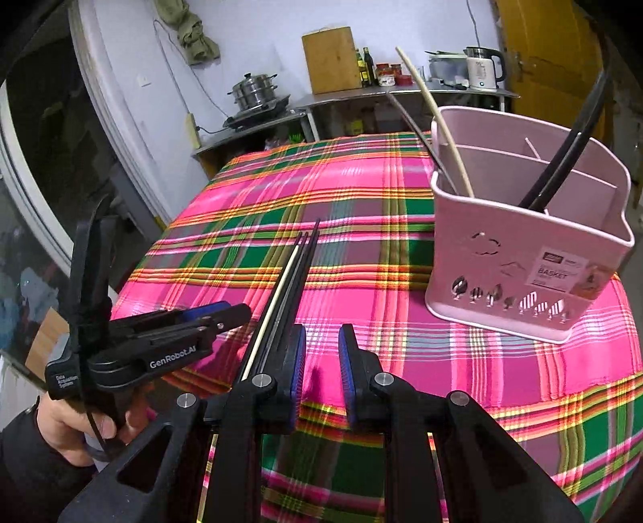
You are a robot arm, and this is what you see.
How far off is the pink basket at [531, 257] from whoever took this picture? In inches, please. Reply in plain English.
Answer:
The depth is 4.1 inches.
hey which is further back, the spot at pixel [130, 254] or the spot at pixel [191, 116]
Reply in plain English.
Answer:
The more distant is the spot at pixel [130, 254].
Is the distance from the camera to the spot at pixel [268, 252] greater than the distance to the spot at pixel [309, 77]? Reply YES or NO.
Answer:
NO
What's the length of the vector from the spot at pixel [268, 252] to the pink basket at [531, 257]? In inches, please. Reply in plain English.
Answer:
10.6 inches or so.
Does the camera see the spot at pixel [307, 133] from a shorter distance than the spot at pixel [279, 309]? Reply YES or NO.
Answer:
NO
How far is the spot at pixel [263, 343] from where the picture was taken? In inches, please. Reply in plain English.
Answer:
Looks like 8.2 inches.
